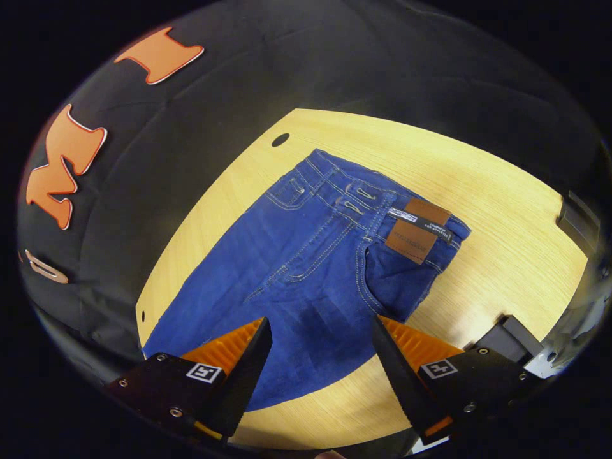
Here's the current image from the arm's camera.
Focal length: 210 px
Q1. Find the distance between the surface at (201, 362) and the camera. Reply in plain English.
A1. The range from the camera to the surface at (201, 362) is 2.9 in.

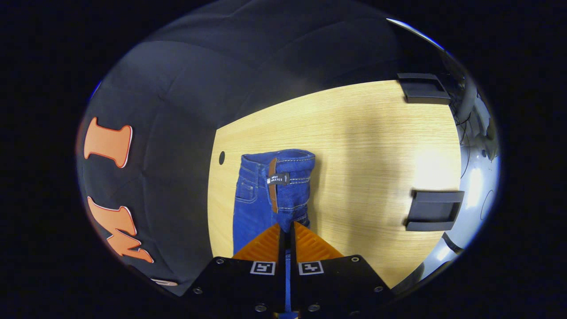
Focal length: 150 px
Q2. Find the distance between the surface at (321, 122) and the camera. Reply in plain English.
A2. The range from the camera to the surface at (321, 122) is 9.2 in.

